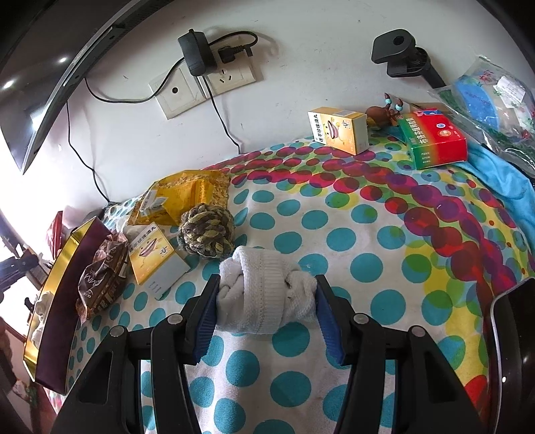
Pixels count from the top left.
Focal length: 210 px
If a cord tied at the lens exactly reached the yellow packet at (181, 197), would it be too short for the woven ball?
no

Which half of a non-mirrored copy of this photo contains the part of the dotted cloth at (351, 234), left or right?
right

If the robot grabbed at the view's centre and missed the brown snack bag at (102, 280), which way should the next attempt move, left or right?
left

